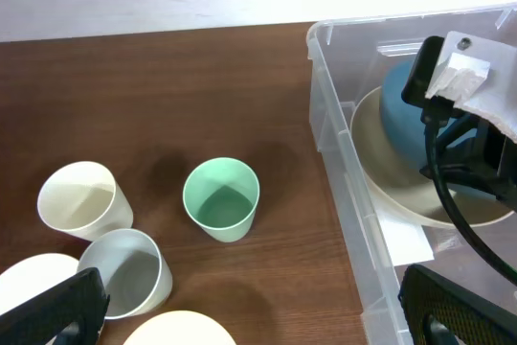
What is the forward (approach-axis) distance from the jaw tips to the teal cup?
25.4 centimetres
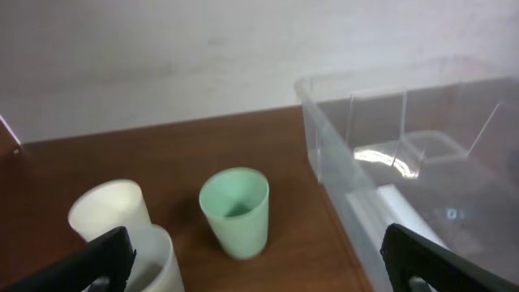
What is the forward (approach-axis) distance from the jaw tips to the green cup?
20.2 centimetres
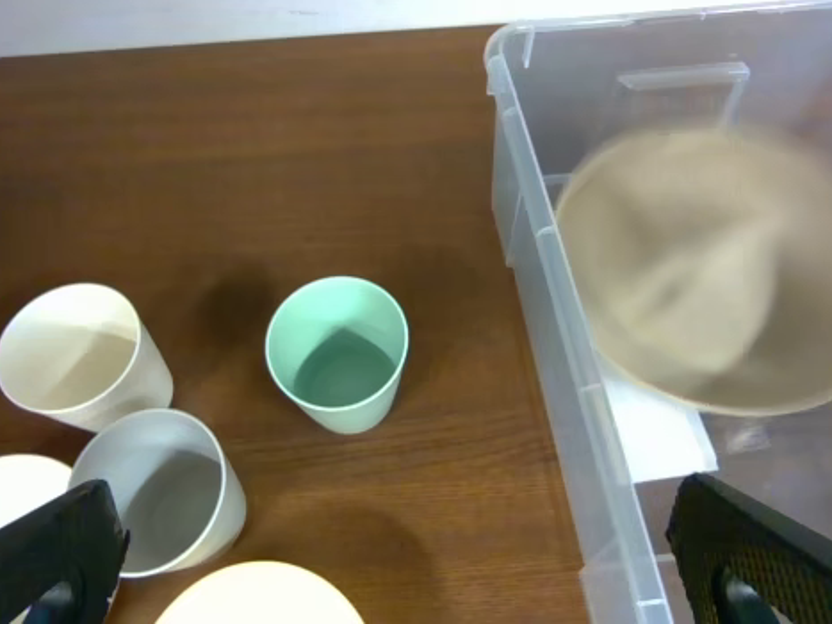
What is the forward (approach-axis) distance from the jaw tips to the mint cup?
25.5 centimetres
